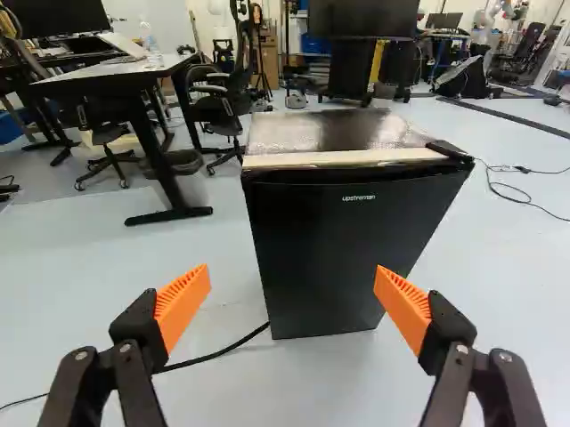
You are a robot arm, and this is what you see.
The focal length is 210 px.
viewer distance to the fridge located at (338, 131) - 55.8 cm.
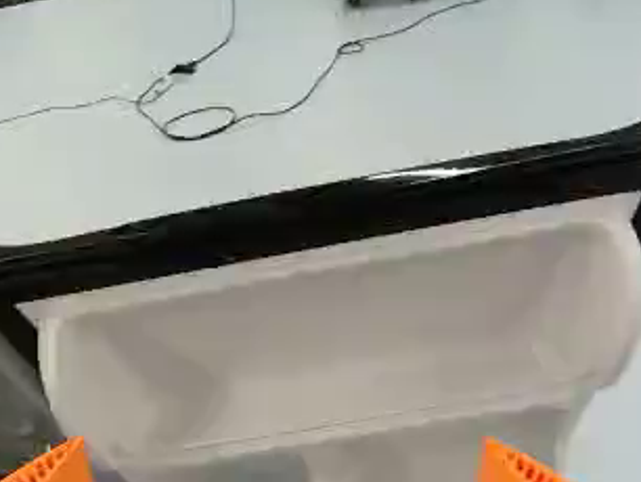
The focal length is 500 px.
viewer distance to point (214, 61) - 278.1 cm.
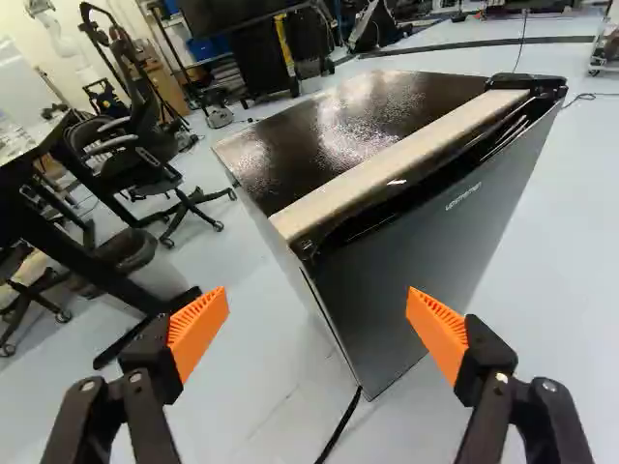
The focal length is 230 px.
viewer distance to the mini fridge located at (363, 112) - 41.3 cm.
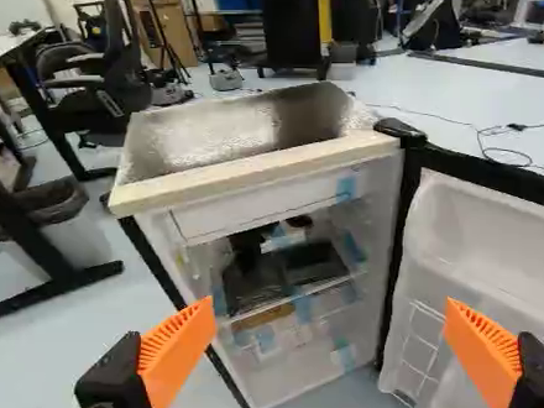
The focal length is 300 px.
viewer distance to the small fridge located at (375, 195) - 59.9 cm.
